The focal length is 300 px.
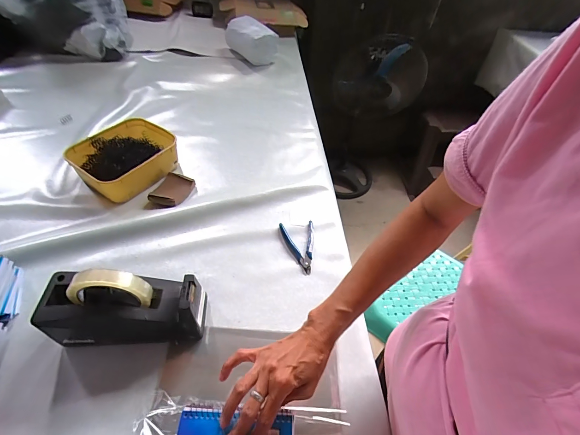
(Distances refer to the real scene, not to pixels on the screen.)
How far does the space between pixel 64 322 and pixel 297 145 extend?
639mm

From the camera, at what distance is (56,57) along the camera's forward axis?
1.117 m

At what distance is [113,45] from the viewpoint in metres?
1.094

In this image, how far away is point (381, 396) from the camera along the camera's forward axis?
0.430 metres

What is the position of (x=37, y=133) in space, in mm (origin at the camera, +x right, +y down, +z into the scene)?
(-692, -229, 822)

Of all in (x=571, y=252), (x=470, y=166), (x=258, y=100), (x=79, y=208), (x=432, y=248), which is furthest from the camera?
(x=258, y=100)

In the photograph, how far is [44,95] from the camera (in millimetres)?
942

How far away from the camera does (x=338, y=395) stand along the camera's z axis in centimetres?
42.9

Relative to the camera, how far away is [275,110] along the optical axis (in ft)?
3.095

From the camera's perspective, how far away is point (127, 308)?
0.411 metres

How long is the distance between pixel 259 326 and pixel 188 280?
140 millimetres

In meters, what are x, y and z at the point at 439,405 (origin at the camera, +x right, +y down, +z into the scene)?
(0.149, 0.187, 0.300)

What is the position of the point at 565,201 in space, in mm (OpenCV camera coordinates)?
(159, -9, 173)

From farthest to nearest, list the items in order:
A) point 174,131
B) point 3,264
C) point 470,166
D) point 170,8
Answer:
point 170,8
point 174,131
point 3,264
point 470,166

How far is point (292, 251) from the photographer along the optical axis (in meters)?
0.588

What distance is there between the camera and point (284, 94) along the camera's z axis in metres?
1.012

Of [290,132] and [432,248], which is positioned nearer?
[432,248]

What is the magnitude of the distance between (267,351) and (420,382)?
0.177 meters

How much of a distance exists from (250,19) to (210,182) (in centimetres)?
84.2

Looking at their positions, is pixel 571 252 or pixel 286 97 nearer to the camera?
pixel 571 252

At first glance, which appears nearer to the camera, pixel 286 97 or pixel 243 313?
pixel 243 313

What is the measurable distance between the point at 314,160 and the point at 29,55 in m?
1.158

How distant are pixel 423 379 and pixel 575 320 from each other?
8.07 inches
